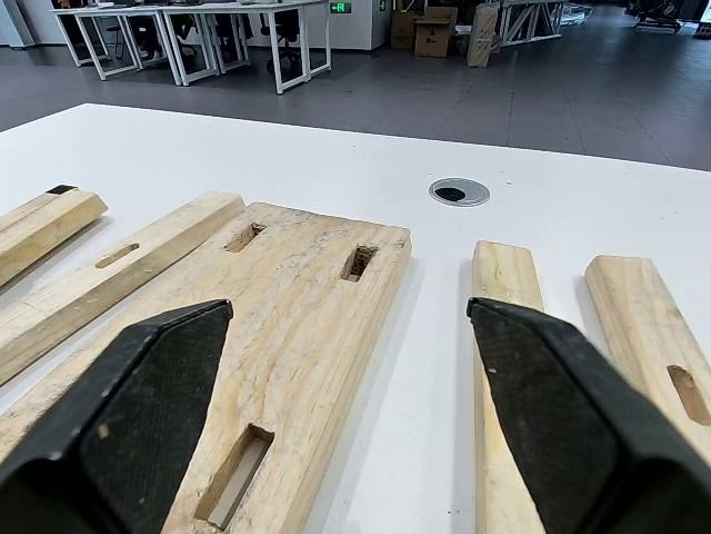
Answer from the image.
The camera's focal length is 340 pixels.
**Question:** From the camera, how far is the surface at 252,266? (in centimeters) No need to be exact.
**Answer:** Its depth is about 22 centimeters.

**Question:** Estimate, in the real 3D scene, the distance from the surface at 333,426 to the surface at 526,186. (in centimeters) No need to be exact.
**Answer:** Straight line: 32 centimeters.

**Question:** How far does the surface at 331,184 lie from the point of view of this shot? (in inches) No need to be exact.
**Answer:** Somewhere near 14 inches.

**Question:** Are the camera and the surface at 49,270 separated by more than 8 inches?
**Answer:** yes

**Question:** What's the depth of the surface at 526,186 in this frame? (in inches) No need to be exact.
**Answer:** That's 14 inches.

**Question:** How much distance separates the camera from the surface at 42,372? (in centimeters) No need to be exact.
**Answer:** Depth: 19 centimeters.

